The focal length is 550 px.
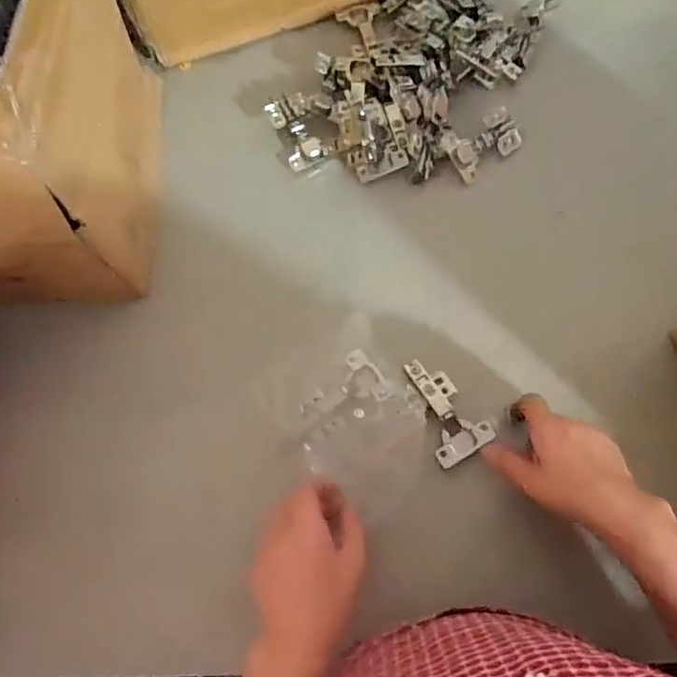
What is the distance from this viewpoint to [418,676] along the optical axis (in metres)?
0.317

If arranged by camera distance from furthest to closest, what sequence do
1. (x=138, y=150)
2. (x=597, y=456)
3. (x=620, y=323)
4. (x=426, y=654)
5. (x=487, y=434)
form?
1. (x=138, y=150)
2. (x=620, y=323)
3. (x=487, y=434)
4. (x=597, y=456)
5. (x=426, y=654)

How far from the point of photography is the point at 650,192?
0.715m

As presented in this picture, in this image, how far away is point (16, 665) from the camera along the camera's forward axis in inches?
19.85

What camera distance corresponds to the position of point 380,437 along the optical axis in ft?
1.737

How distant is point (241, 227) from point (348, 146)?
0.155m

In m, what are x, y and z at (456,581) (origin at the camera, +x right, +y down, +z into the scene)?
(0.110, 0.226, 0.490)

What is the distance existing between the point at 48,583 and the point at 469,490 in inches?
16.21

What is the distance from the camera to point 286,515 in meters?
0.447

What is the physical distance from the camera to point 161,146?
0.691 meters

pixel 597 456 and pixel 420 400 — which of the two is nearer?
pixel 597 456

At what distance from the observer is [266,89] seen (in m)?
0.740

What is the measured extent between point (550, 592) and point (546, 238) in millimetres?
382

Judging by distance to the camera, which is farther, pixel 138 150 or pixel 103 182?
pixel 138 150

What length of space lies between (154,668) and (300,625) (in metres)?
0.231

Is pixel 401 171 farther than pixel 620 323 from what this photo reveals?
Yes

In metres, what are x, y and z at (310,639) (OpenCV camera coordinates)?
(-0.020, 0.223, 0.398)

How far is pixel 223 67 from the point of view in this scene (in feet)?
2.499

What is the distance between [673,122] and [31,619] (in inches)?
36.14

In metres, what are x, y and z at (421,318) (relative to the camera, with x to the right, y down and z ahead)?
(0.089, -0.020, 0.583)

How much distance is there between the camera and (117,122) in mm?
611

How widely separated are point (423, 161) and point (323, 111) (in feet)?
0.442

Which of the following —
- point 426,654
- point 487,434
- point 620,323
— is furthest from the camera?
point 620,323
